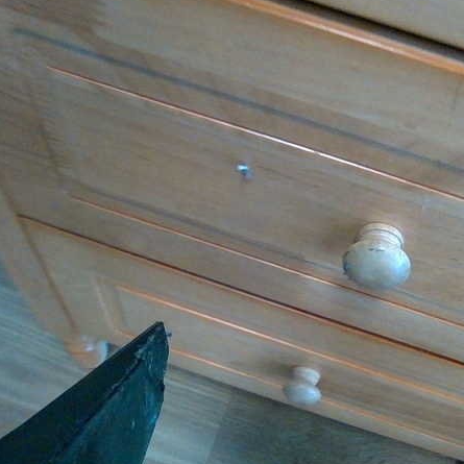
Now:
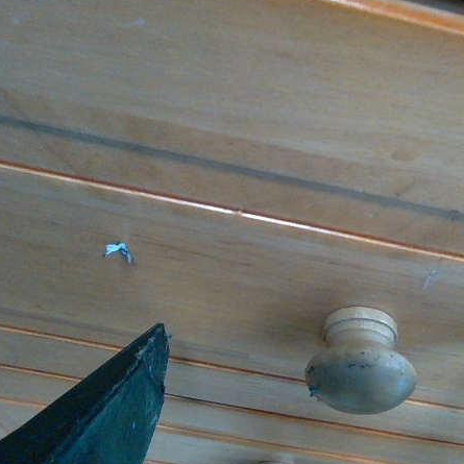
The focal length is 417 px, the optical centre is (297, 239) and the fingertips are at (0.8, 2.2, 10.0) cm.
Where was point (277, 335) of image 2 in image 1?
[327, 242]
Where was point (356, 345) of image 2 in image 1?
[375, 240]
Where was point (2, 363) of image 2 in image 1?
[136, 253]
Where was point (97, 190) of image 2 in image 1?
[240, 131]
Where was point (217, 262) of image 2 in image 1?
[298, 183]
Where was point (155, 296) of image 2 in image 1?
[255, 205]
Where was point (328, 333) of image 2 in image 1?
[360, 237]
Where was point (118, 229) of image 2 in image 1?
[245, 157]
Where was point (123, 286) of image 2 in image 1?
[237, 196]
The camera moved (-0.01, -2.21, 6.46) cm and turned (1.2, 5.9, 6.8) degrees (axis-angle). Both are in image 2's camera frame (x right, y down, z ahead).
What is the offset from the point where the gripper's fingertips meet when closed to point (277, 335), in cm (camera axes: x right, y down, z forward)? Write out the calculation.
Same point in image 1: (327, 242)
Lens distortion: small
Corrected for the turn = (327, 242) rotated by (-1.2, -5.9, -6.8) degrees = (285, 250)
Parallax in y = 250 - 335 = -85 px
Pixels from centre = 250 - 239 = 11 px
Depth = (focal length · move down - pixels from centre · move ahead) / parallax = (417 · (-2.21) - 11 · 6.46) / (-85) = (-921.57 - 71.06) / (-85) = -992.63 / (-85) = 11.7 cm
Right of the camera = (x - centre x) · depth / focal length = (277 - 297) · 11.7 / 417 = -0.6 cm
Down from the camera = (y - centre y) · depth / focal length = (335 - 239) · 11.7 / 417 = 2.7 cm
Offset = (right, down, depth) - fingertips = (-0.6, 2.7, 11.7) - (0.8, 2.2, 10.0) = (-1.4, 0.5, 1.7) cm
Is that point where the fingertips would close? maybe
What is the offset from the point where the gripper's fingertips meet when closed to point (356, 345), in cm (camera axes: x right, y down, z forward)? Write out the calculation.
Same point in image 1: (375, 240)
Lens distortion: small
Corrected for the turn = (375, 240) rotated by (-1.2, -5.9, -6.8) degrees = (331, 242)
Parallax in y = 242 - 345 = -103 px
Pixels from centre = 242 - 239 = 3 px
Depth = (focal length · move down - pixels from centre · move ahead) / parallax = (417 · (-2.21) - 3 · 6.46) / (-103) = (-921.57 - 19.38) / (-103) = -940.95 / (-103) = 9.1 cm
Right of the camera = (x - centre x) · depth / focal length = (356 - 297) · 9.1 / 417 = 1.3 cm
Down from the camera = (y - centre y) · depth / focal length = (345 - 239) · 9.1 / 417 = 2.3 cm
Offset = (right, down, depth) - fingertips = (1.3, 2.3, 9.1) - (0.8, 2.2, 10.0) = (0.5, 0.1, -0.9) cm
Is that point where the fingertips would close? yes
